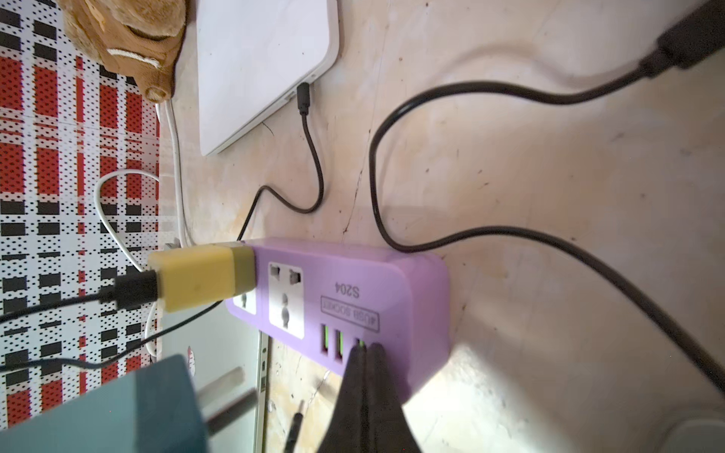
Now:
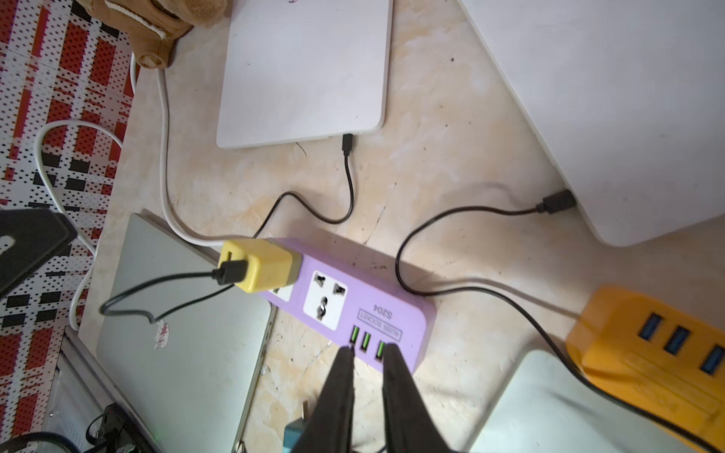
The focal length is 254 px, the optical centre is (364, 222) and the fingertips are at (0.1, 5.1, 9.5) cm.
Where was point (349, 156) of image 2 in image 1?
[308, 114]
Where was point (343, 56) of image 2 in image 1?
out of view
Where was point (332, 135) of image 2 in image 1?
[288, 94]
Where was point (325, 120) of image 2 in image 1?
[274, 75]
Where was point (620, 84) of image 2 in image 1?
out of view
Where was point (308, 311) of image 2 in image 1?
[274, 319]
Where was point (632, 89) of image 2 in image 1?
out of view
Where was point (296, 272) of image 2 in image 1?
[252, 273]
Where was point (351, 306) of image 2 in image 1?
[312, 296]
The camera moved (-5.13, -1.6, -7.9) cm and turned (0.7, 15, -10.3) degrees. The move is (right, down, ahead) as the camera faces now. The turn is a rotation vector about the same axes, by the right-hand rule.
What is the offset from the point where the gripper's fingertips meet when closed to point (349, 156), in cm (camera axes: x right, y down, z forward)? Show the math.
In image 1: (308, 114)
Lens distortion: small
Without the rotation = (308, 114) rotated by (-0.7, -15, 10.3) degrees = (256, 93)
Parallax in x = 256 − 349 = -93 px
Pixels from centre = 256 − 364 = -108 px
Depth = (focal length × move right − pixels from centre × move ahead) / parallax = (254 × (-5.13) − (-108) × (-7.9)) / (-93) = (-1303.02 − 853.2) / (-93) = -2156.22 / (-93) = 23.2 cm
Right of the camera ≈ -1.4 cm
Down from the camera ≈ -5.7 cm
Offset = (right, down, depth) − fingertips = (-1.4, -5.7, 23.2) − (0.1, 5.1, 9.5) = (-1.5, -10.8, 13.7) cm
If I closed now, would that point be between the fingertips? no
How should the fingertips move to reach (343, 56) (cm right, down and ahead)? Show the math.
In image 1: out of view, so can't triangulate
Depth by eye ≈ 23.2 cm
Right of the camera ≈ -1.9 cm
Down from the camera ≈ -14.2 cm
Offset = (right, down, depth) − fingertips = (-1.9, -14.2, 23.2) − (0.1, 5.1, 9.5) = (-2.0, -19.3, 13.7) cm
If I closed now, would that point be between the fingertips? no
